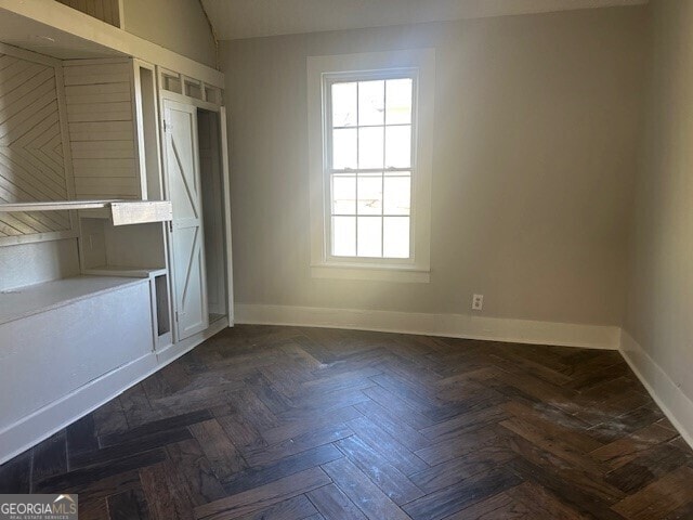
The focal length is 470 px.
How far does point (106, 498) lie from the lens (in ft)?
6.51

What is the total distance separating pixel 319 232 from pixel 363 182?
569mm

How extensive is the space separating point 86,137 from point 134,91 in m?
0.48

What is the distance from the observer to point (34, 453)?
7.58 ft

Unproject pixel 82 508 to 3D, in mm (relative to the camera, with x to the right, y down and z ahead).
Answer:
(-1068, 1006, 1923)

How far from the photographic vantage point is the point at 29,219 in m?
2.93

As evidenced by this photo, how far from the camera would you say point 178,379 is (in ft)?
10.4

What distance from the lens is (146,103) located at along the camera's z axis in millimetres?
3213

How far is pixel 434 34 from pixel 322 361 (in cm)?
264

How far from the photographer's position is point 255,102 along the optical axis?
4.07 metres

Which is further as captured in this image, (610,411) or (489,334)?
(489,334)

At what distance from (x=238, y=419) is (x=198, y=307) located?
1.43 meters

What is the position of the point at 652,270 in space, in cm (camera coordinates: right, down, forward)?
(196, 7, 304)

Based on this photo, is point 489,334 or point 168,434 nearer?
point 168,434

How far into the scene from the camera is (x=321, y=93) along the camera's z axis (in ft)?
12.9

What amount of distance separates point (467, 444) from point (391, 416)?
1.51 feet

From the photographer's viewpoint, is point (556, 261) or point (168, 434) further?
point (556, 261)

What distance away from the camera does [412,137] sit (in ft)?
12.7

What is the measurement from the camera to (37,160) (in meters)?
2.99

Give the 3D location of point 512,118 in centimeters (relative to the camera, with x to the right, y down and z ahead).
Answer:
(127, -108, 363)

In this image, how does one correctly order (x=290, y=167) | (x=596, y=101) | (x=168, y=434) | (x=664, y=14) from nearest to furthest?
(x=168, y=434)
(x=664, y=14)
(x=596, y=101)
(x=290, y=167)

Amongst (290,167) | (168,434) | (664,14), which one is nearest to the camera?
(168,434)

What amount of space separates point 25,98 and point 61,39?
50 cm
